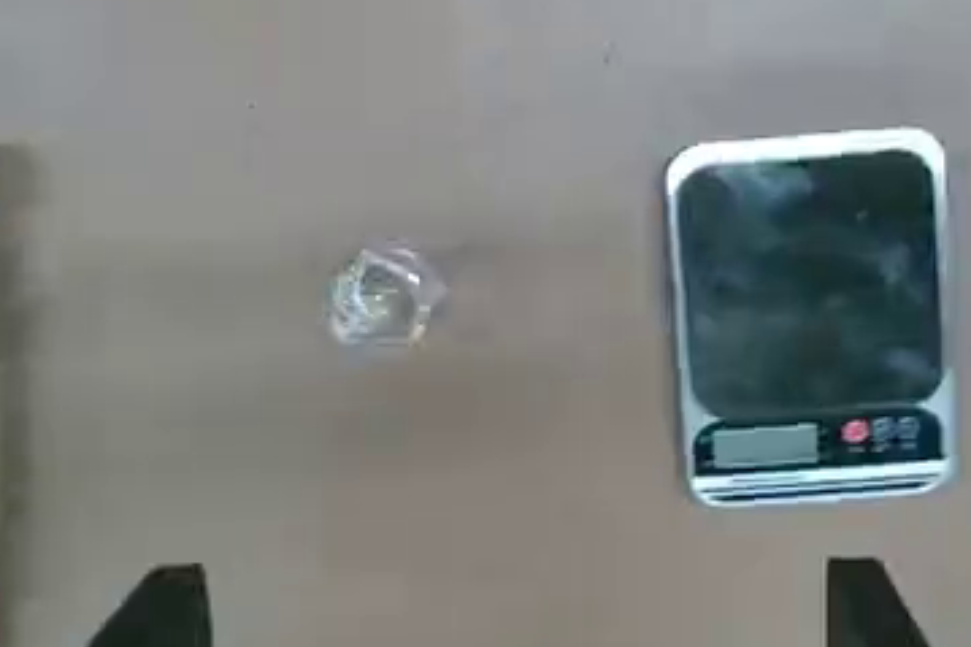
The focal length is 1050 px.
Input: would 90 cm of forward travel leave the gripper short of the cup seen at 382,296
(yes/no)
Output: No.
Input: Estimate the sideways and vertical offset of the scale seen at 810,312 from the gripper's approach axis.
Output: 12.8 cm right / 5.3 cm down.
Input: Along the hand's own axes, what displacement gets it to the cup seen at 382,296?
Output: 10.7 cm left / 5.0 cm down / 43.2 cm forward.
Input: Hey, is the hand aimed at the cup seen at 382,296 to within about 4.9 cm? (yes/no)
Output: No.
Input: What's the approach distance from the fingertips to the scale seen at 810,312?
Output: Around 40.5 cm.
